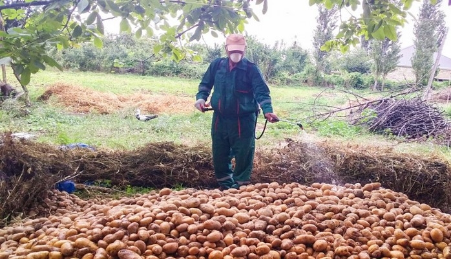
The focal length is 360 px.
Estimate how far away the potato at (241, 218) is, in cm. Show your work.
Endpoints: (232, 216), (250, 216)
Physical size ~ 10.3 cm
Size in pixels = 250 - 232 = 18 px
Depth = focal length * physical size / size in pixels = 360 * 10.3 / 18 = 206.0 cm
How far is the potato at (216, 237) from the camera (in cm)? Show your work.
Endpoints: (206, 237), (223, 236)
Physical size ~ 9.1 cm
Size in pixels = sqrt((223 - 206)**2 + (237 - 236)**2) = 17 px
Depth = focal length * physical size / size in pixels = 360 * 9.1 / 17 = 192.7 cm
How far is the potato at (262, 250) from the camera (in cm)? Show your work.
Endpoints: (255, 252), (270, 248)
Physical size ~ 7.9 cm
Size in pixels = sqrt((270 - 255)**2 + (252 - 248)**2) = 16 px
Depth = focal length * physical size / size in pixels = 360 * 7.9 / 16 = 177.8 cm
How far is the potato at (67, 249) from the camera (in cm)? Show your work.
Endpoints: (59, 249), (74, 249)
Physical size ~ 7.2 cm
Size in pixels = 74 - 59 = 15 px
Depth = focal length * physical size / size in pixels = 360 * 7.2 / 15 = 172.8 cm
